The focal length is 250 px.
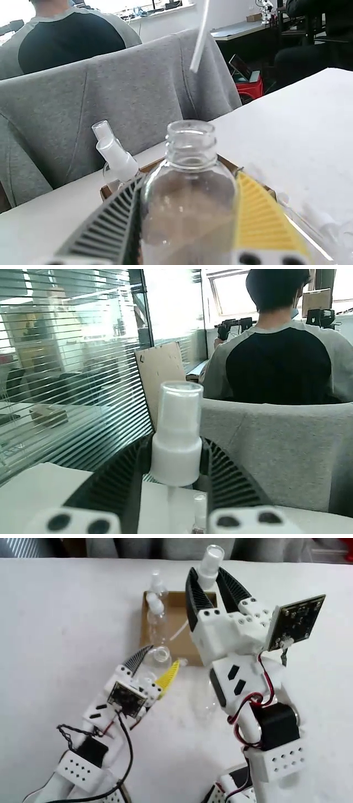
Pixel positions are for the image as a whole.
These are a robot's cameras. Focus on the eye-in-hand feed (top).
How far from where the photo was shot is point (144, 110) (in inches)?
19.63

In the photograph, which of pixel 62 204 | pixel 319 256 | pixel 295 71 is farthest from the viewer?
pixel 295 71

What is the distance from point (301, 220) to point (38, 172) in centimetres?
44.9

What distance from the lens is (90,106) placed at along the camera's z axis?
459 mm

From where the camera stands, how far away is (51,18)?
28.20 inches

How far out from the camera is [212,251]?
0.094 meters

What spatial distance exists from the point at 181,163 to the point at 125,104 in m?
0.401

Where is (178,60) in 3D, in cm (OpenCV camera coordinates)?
(0.4, -15.6, 53.8)

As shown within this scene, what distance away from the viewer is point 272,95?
588 millimetres

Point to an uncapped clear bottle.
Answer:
(189,166)

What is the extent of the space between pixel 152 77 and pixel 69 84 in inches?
6.01

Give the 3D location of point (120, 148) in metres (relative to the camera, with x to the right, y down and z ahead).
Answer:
(-0.051, 0.014, 0.225)

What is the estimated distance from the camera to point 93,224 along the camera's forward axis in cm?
8.4

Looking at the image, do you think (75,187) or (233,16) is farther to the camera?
(233,16)

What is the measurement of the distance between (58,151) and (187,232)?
44.9cm

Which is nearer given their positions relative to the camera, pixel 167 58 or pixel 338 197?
pixel 338 197

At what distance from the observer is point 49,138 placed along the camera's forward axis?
463 mm

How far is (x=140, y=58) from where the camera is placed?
0.475m
